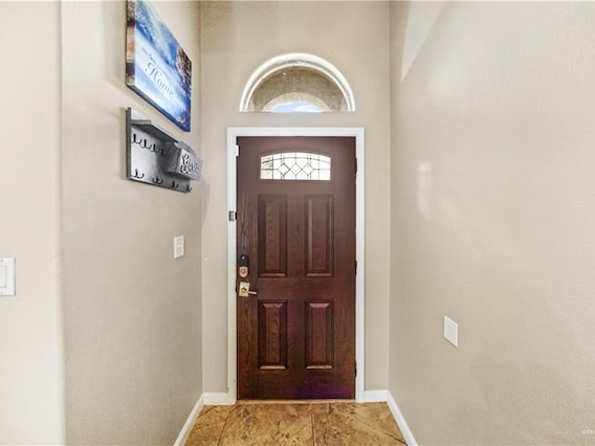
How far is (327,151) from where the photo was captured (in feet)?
7.22

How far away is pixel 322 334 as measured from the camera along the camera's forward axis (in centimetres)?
223

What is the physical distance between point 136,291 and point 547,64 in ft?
5.56

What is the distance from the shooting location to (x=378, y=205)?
219 cm

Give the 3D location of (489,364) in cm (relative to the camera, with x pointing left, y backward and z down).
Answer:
(-71, -105, 53)

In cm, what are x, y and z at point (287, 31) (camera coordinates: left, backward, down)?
(7, -218, -144)

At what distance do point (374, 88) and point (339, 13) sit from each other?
617 millimetres

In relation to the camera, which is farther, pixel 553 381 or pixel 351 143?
pixel 351 143

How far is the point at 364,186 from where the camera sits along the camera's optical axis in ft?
7.14

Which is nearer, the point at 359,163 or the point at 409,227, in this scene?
the point at 409,227

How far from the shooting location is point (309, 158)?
221cm

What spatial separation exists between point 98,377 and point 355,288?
1627 mm

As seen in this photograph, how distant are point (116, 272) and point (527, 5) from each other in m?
1.69

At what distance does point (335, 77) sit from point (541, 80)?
166cm

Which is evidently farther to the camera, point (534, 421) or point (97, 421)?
point (97, 421)

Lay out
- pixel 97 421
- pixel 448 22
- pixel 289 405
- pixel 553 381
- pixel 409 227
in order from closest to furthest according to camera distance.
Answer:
pixel 553 381 → pixel 97 421 → pixel 448 22 → pixel 409 227 → pixel 289 405

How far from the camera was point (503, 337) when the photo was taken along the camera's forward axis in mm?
981

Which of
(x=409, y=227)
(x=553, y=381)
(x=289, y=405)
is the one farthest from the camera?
(x=289, y=405)

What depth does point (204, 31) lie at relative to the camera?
217cm

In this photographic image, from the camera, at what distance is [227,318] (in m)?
2.21

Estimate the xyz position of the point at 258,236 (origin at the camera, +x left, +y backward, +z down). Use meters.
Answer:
(0.29, -2.20, 0.10)

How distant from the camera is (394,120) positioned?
2.07 metres

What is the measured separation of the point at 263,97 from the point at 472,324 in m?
2.05
